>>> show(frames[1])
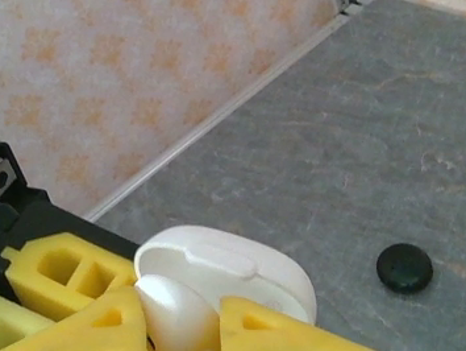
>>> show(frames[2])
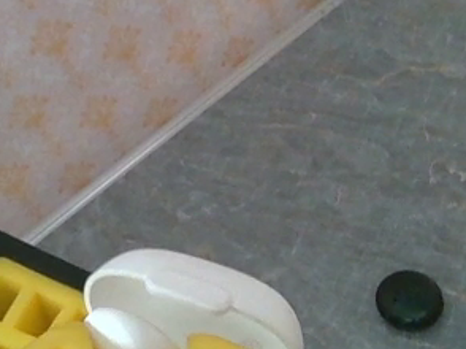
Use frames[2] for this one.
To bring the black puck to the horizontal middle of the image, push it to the left.
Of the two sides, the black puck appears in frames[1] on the right.
